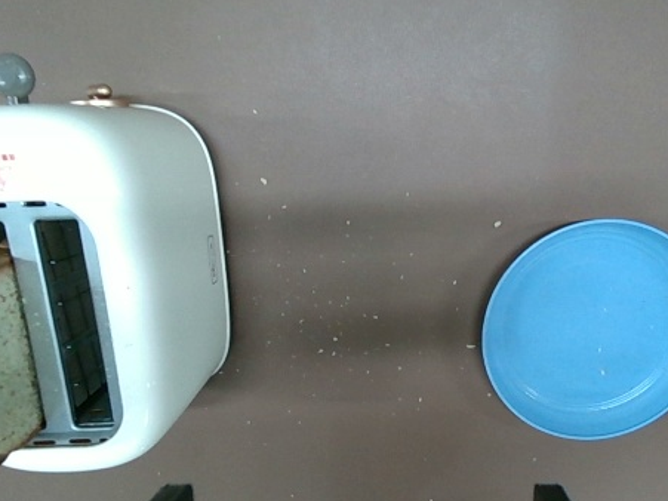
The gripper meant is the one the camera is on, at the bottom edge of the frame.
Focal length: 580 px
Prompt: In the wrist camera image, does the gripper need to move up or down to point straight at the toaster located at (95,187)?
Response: Up in the wrist-cam view.

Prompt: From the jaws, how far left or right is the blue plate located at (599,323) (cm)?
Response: It comes to 18.2 cm to the right.

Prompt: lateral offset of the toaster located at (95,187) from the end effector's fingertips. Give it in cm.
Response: Roughly 15.6 cm to the left.

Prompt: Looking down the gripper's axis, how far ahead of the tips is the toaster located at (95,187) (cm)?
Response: About 15.4 cm along the axis.

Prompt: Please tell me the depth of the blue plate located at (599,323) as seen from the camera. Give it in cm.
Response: I'd say 50.2 cm.

